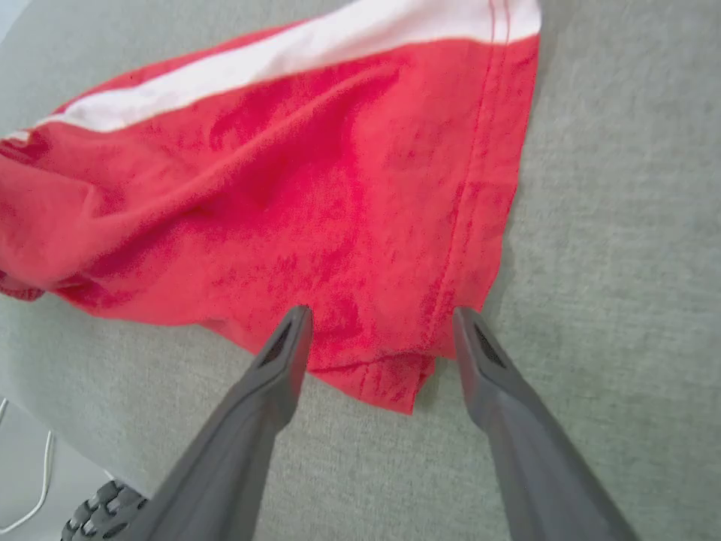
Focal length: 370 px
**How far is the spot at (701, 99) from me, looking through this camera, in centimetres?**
11.0 centimetres

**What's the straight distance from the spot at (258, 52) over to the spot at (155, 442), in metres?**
0.197 metres

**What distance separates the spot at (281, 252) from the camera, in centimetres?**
15.3 centimetres

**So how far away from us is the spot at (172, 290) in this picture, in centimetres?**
17.1 centimetres

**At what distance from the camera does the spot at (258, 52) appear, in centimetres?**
16.8 centimetres

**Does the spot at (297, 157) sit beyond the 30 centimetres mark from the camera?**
No

